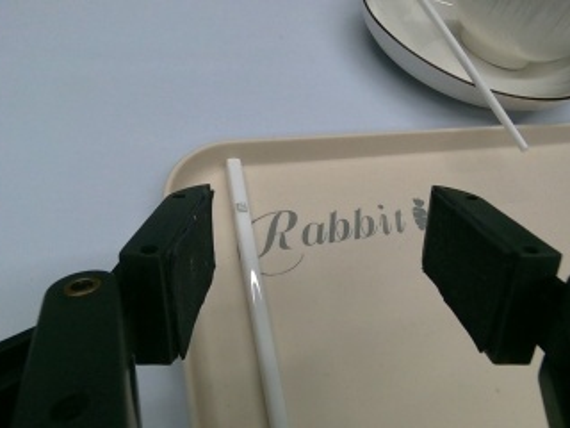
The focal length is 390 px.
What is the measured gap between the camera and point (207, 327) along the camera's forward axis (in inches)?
5.72

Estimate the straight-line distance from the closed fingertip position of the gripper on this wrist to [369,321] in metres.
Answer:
0.066

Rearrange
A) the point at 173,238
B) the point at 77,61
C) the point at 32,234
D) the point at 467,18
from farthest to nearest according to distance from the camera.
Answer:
the point at 467,18 > the point at 77,61 > the point at 32,234 > the point at 173,238

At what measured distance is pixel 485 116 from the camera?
0.266 meters

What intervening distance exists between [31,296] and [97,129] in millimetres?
88

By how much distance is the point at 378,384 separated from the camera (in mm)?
143

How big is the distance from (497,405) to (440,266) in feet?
0.288

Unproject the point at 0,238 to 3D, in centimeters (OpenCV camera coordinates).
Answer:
(-11.0, 0.9, 15.1)

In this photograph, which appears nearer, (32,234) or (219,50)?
(32,234)

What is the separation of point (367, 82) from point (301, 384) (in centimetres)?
20.1

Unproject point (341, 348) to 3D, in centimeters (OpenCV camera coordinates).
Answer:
(2.2, 5.2, 14.8)

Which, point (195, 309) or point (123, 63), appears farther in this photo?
point (123, 63)

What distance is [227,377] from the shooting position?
0.135 meters

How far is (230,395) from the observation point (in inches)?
5.15

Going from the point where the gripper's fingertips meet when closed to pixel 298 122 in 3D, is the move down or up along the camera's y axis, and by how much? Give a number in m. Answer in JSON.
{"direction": "up", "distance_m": 0.055}

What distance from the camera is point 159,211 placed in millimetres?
90

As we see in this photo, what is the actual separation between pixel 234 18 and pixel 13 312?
22.9 cm

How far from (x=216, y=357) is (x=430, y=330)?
8.8 cm

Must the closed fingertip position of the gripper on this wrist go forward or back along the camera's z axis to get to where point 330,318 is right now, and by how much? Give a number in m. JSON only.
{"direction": "forward", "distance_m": 0.043}

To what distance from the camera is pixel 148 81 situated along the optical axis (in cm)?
21.9

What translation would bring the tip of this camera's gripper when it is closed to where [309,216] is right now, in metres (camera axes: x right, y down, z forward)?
(-0.001, -0.001, 0.070)

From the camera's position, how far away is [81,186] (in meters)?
0.173

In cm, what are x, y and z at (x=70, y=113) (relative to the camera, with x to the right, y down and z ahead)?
(-10.7, -5.0, 19.4)

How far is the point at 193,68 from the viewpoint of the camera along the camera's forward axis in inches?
9.18

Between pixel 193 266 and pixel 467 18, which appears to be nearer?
pixel 193 266

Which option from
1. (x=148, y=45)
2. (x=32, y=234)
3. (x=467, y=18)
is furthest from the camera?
(x=467, y=18)

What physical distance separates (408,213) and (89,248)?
147mm
